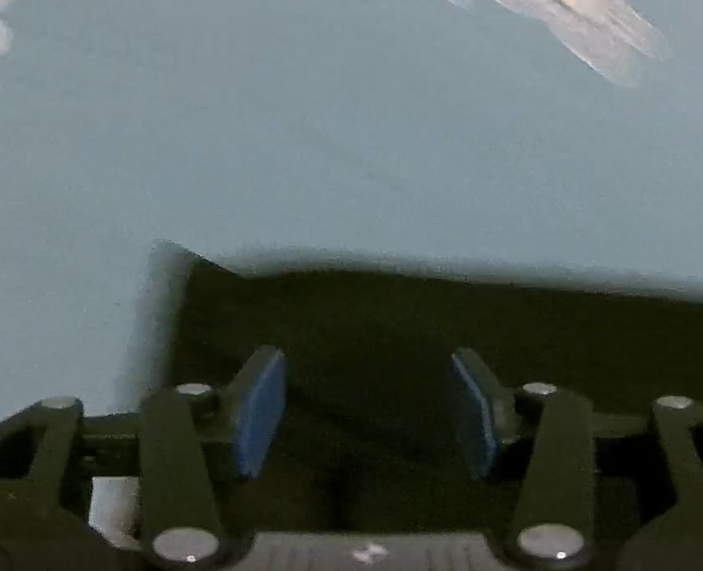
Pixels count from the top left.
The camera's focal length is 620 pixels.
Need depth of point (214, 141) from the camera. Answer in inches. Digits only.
12.3
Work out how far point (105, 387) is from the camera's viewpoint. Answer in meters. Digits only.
0.251
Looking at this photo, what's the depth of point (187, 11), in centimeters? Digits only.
34.5
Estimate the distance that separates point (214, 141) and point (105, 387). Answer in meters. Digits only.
0.139
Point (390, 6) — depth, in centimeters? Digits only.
39.1
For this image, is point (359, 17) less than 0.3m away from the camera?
no
